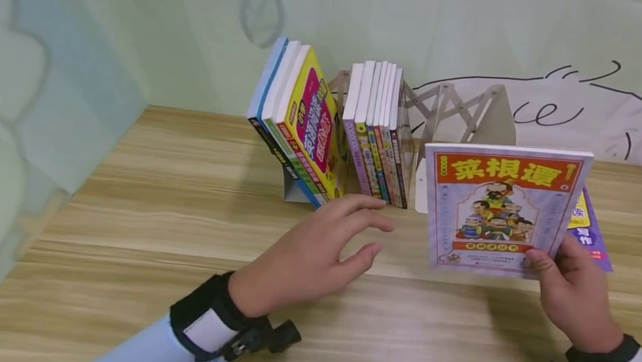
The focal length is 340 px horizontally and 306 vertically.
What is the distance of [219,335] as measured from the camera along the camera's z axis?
1.013ft

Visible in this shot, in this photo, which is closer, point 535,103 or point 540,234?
point 540,234

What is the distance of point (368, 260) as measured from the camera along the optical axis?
344 mm

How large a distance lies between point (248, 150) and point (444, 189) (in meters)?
0.389

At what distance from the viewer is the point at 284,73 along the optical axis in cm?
41.9

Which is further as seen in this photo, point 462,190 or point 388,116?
point 388,116

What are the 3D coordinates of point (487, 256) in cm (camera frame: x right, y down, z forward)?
(20.3, 10.3, 39.7)

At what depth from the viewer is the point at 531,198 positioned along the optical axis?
316 mm

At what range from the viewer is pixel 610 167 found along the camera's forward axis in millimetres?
582

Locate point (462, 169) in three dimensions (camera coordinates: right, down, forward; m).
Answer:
(0.140, -0.012, 0.321)

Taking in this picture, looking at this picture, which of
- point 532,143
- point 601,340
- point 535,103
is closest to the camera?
point 601,340

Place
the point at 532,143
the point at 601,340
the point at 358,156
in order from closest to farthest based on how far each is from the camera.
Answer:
the point at 601,340
the point at 358,156
the point at 532,143

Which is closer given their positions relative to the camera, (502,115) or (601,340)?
(601,340)

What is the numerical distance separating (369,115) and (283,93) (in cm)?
10.4

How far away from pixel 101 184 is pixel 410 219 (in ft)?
1.595

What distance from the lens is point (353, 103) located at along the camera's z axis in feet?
1.376

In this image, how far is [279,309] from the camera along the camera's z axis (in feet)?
1.558

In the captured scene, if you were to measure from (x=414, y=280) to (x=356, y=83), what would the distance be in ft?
1.044

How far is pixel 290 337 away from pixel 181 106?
498mm

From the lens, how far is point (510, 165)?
297mm

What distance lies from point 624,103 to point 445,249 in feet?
1.427

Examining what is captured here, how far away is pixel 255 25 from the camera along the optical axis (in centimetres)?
50.7

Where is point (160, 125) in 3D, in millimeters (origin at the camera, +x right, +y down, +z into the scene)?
(-282, -112, 661)
